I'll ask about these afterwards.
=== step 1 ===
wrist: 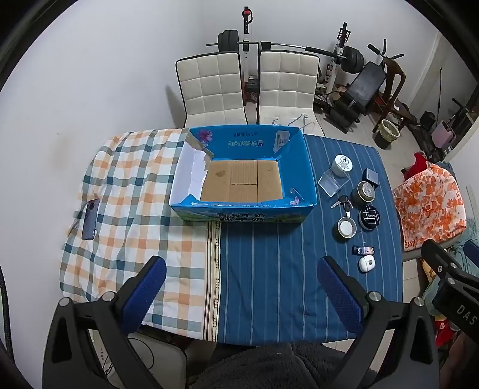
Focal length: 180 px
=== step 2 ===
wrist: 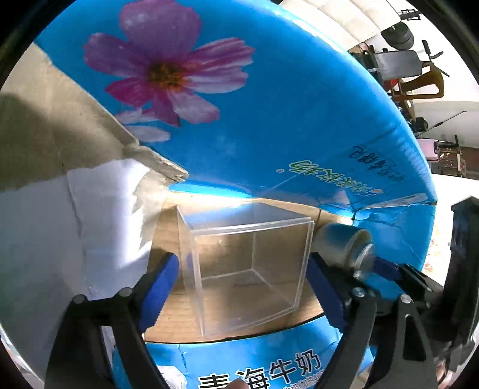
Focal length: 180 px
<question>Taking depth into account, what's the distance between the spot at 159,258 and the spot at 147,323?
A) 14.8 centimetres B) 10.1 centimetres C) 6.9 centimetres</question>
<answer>C</answer>
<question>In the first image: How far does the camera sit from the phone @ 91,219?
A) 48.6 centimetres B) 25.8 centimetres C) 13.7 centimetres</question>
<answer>A</answer>
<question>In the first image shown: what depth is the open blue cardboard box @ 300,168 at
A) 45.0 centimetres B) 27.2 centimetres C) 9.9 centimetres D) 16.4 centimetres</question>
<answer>A</answer>
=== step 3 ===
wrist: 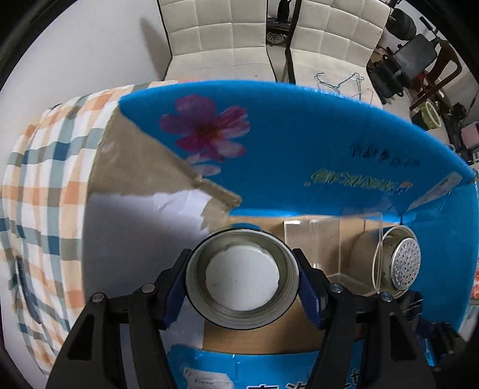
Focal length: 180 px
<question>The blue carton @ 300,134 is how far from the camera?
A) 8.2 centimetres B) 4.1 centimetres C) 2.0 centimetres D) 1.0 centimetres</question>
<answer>A</answer>
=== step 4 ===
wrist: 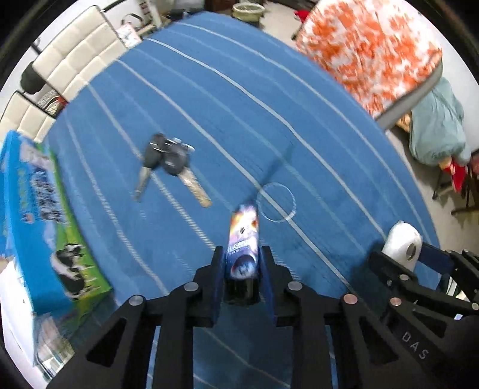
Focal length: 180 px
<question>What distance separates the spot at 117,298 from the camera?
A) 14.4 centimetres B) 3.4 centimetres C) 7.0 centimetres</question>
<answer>A</answer>
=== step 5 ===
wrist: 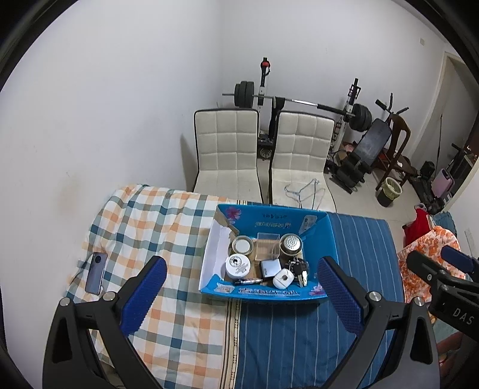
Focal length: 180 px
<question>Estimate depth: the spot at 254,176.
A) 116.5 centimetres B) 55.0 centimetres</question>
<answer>A</answer>
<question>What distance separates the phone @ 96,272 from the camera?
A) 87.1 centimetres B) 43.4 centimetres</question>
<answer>B</answer>
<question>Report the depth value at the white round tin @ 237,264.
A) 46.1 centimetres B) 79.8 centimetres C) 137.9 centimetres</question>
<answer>A</answer>
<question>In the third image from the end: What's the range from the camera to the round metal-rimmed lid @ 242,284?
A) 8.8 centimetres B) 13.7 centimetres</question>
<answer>A</answer>
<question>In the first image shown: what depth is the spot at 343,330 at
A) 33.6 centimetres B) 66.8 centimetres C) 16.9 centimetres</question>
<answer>A</answer>
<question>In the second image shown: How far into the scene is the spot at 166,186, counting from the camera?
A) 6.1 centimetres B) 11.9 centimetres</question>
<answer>B</answer>
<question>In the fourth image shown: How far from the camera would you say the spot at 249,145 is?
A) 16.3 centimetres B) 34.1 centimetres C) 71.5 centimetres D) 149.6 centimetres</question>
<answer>A</answer>
